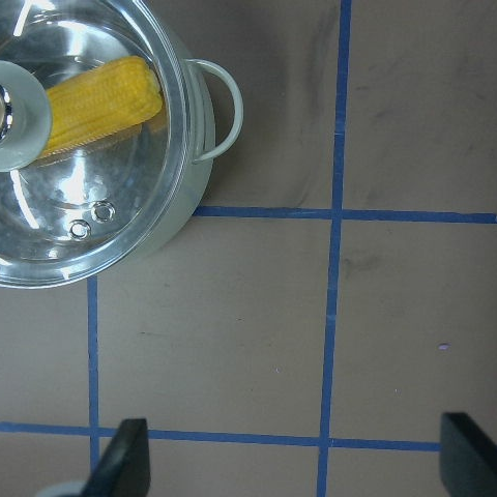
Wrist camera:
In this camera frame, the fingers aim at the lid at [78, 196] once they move up.
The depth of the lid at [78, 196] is 424 mm.
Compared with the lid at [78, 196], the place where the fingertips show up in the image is lower.
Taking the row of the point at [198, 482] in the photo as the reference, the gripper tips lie above it.
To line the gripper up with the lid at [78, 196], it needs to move 170 mm left.
